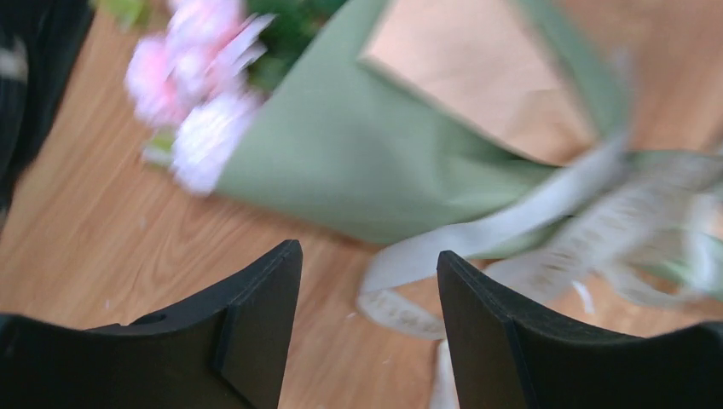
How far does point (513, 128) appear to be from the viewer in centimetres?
20.9

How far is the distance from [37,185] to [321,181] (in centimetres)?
26.0

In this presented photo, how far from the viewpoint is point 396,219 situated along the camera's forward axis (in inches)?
8.04

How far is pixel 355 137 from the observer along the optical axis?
0.193 metres

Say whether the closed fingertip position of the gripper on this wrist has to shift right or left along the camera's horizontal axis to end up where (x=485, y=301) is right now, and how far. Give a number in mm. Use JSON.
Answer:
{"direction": "right", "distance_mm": 30}

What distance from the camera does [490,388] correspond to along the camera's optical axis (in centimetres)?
8.4

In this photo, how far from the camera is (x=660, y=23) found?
280 millimetres

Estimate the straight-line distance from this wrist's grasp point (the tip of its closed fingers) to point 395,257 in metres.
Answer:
0.075

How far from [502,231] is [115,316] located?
0.284m

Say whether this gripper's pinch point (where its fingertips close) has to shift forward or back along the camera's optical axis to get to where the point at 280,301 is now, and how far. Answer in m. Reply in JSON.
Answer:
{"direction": "back", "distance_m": 0.021}

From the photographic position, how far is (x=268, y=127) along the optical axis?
199 millimetres

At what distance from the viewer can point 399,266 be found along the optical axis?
220 mm

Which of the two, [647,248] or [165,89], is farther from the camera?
[165,89]

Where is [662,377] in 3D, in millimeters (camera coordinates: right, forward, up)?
(33, 41, -19)

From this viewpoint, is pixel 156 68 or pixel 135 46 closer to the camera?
pixel 156 68

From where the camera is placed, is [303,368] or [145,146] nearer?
[303,368]

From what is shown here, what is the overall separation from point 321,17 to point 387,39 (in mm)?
62

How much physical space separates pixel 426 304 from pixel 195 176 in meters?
0.174

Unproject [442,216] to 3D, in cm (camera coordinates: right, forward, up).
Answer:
(4.1, 19.9, -0.5)

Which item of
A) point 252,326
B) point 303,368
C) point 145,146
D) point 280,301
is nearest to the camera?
point 252,326

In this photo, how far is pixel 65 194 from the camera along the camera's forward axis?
291 millimetres

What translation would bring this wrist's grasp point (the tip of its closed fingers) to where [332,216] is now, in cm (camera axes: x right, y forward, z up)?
(-1.9, 6.2, 1.4)

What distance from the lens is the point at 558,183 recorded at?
198 mm

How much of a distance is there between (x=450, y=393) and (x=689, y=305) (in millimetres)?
175

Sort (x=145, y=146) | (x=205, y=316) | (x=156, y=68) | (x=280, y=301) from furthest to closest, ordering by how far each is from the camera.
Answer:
(x=145, y=146), (x=156, y=68), (x=280, y=301), (x=205, y=316)

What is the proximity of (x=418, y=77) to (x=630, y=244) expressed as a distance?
0.497ft

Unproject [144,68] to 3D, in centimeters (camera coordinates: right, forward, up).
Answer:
(-14.3, 23.2, 8.9)
